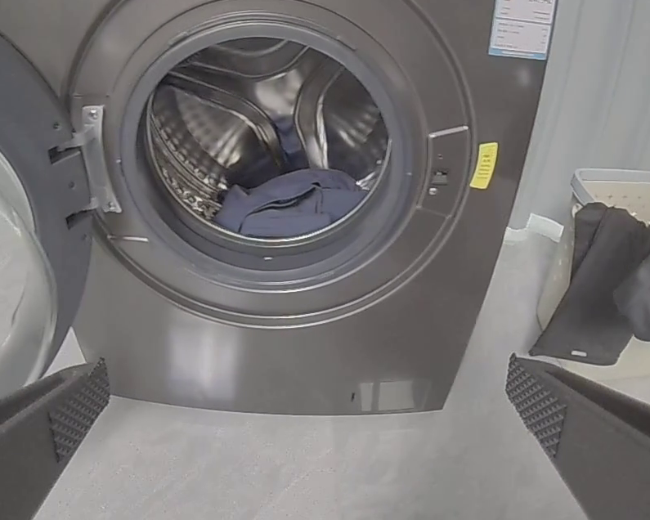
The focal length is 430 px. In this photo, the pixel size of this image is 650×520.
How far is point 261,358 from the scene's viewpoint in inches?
24.67

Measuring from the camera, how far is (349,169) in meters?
0.762

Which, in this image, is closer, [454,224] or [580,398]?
[580,398]

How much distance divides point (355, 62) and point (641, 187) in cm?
76.5

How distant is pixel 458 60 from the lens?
0.375 m

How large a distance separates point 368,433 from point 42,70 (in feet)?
2.331

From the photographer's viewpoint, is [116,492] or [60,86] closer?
[60,86]

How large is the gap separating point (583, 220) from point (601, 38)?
2.000ft

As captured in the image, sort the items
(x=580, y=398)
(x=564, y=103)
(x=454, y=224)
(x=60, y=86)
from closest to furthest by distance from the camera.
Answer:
(x=580, y=398) → (x=60, y=86) → (x=454, y=224) → (x=564, y=103)

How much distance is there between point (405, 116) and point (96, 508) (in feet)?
2.278

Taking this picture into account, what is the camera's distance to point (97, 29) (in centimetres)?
34.3

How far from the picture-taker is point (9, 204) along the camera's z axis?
287 mm

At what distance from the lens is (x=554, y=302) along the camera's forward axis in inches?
32.17

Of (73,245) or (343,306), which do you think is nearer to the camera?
(73,245)

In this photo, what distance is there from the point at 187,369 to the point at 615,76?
1.193 meters

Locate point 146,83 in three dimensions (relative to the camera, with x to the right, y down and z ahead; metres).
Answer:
(-0.180, -0.172, 0.378)

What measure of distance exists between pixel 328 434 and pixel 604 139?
112.5 centimetres

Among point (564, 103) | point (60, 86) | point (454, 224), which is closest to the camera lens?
point (60, 86)

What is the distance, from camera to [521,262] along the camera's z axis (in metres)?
1.115

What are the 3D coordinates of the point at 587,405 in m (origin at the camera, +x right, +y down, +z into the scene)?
(0.052, 0.031, 0.078)

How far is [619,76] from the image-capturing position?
39.70 inches

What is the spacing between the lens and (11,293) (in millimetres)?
363

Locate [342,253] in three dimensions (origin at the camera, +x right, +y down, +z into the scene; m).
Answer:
(0.022, -0.008, 0.519)
